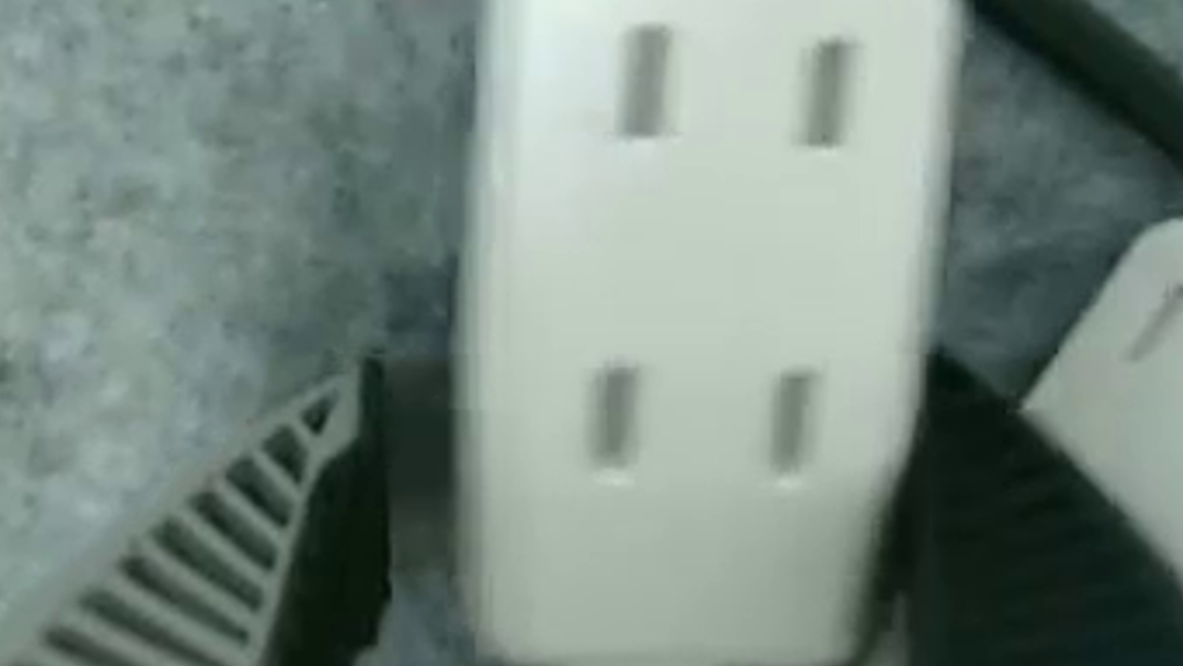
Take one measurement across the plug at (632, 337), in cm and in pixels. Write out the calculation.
Real span ≈ 3.0 cm
Endpoints: (463, 326), (916, 358)
Apparent span = √((916 − 463)² + (358 − 326)²) = 454 px
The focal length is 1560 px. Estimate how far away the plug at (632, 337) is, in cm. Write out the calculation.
Distance from the camera = focal length × real span / apparent span = 1560 × 3.0 / 454 = 10.3 cm
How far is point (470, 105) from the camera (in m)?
0.12
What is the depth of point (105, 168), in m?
0.11
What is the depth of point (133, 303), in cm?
11.6
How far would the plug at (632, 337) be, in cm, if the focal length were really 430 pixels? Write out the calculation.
Distance from the camera = focal length × real span / apparent span = 430 × 3.0 / 454 = 2.8 cm
